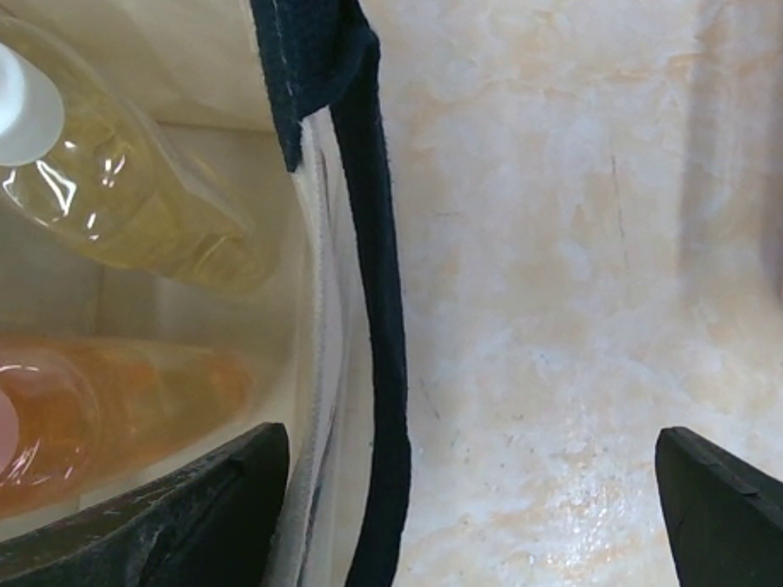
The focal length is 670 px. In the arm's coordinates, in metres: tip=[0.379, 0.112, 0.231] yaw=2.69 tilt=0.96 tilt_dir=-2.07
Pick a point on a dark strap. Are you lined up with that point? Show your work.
Dark strap: at (316, 40)
Spot straight below the gripper: (448, 414)
Offset right in the picture ~ -0.030 m
Offset up in the picture ~ 0.069 m
Picture right, in the arm's axes = (cos(yaw), sin(yaw)) = (cos(2.69), sin(2.69)) = (-0.900, 0.436)
Picture up, in the arm's axes = (-sin(yaw), cos(yaw)) = (-0.436, -0.900)
Move = offset right * picture right + offset up * picture up = -0.030 * (-0.900, 0.436) + 0.069 * (-0.436, -0.900) = (-0.003, -0.075) m
Goal = tip + move = (0.379, 0.112) + (-0.003, -0.075) = (0.376, 0.037) m
Length of the move = sqrt((-0.003)**2 + (-0.075)**2) = 0.075 m
Lined up (within 0.02 m)? 0.075 >= 0.02, so no
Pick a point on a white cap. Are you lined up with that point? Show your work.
White cap: at (2, 108)
Spot straight below the gripper: (448, 414)
Offset right in the picture ~ -0.122 m
Offset up in the picture ~ 0.083 m
Picture right, in the arm's axes = (cos(yaw), sin(yaw)) = (cos(2.69), sin(2.69)) = (-0.900, 0.436)
Picture up, in the arm's axes = (-sin(yaw), cos(yaw)) = (-0.436, -0.900)
Move = offset right * picture right + offset up * picture up = -0.122 * (-0.900, 0.436) + 0.083 * (-0.436, -0.900) = (0.074, -0.128) m
Goal = tip + move = (0.379, 0.112) + (0.074, -0.128) = (0.453, -0.016) m
Length of the move = sqrt(0.074**2 + (-0.128)**2) = 0.148 m
Lined up (within 0.02 m)? 0.148 >= 0.02, so no
